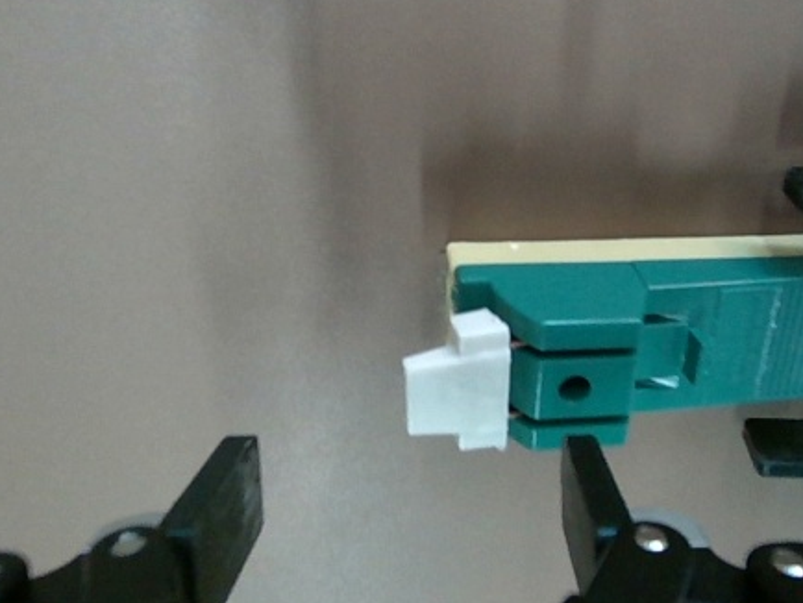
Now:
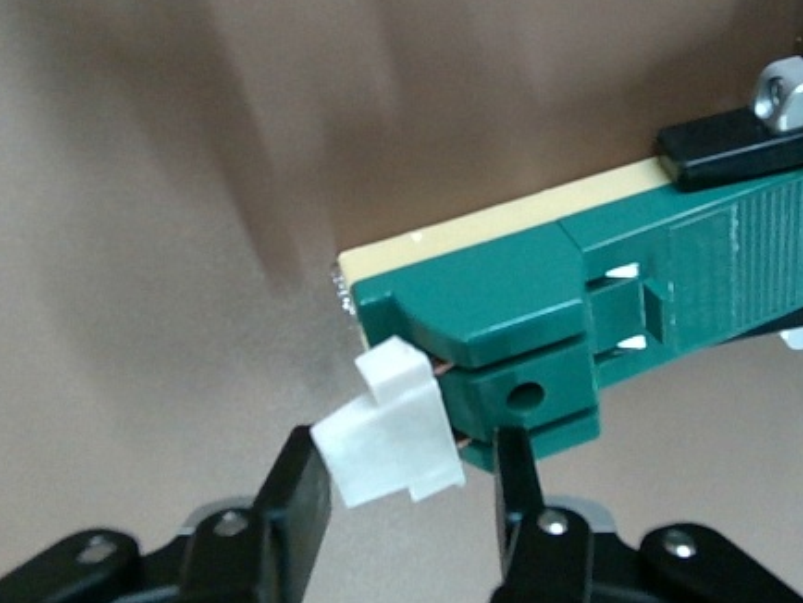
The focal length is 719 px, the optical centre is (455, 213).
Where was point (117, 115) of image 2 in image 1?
[320, 86]
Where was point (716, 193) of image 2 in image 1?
[769, 273]
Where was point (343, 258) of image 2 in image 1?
[451, 246]
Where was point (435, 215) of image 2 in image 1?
[532, 233]
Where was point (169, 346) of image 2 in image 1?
[292, 279]
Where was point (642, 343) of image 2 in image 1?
[676, 383]
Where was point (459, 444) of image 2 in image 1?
[510, 414]
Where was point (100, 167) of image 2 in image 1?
[294, 122]
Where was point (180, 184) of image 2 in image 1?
[347, 151]
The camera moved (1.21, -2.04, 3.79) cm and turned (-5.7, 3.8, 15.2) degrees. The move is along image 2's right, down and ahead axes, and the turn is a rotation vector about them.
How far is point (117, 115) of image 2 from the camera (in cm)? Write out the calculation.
Match in image 1: (320, 86)
Lens distortion: small
Without the rotation = (320, 86) rotated by (5.7, -3.8, -15.2) degrees = (228, 57)
Parallax in x = 228 − 117 = 111 px
Pixels from centre = 228 − 455 = -227 px
Depth = (focal length × move right − pixels from centre × move ahead) ÷ parallax = (719 × 1.21 − (-227) × 3.79) ÷ 111 = (869.99 − (-860.33)) ÷ 111 = 1730.32 ÷ 111 = 15.6 cm
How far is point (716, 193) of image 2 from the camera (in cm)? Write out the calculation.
Match in image 1: (769, 273)
Lens distortion: small
Without the rotation = (769, 273) rotated by (5.7, -3.8, -15.2) degrees = (710, 125)
Parallax in y = 125 − 193 = -68 px
Pixels from centre = 125 − 213 = -88 px
Depth = (focal length × move down − pixels from centre × move ahead) ÷ parallax = (719 × (-2.04) − (-88) × 3.79) ÷ (-68) = (-1466.76 − (-333.52)) ÷ (-68) = -1133.24 ÷ (-68) = 16.7 cm
